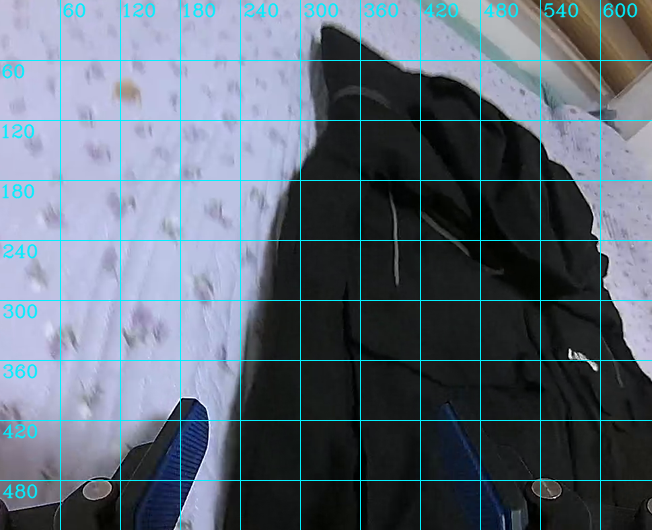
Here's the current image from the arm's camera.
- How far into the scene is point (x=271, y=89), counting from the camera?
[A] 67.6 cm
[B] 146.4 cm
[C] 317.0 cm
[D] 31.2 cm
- D
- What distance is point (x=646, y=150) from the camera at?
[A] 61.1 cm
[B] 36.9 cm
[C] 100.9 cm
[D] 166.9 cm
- C
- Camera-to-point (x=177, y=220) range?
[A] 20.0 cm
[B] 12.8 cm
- A
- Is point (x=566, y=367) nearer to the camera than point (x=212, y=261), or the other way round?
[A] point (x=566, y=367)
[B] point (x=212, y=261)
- B
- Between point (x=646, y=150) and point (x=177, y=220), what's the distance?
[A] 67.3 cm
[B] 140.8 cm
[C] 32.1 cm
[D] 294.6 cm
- B
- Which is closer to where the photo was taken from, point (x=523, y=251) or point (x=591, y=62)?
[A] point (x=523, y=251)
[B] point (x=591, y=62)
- A
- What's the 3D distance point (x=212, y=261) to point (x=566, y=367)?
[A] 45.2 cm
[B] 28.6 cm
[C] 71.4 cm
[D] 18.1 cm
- B
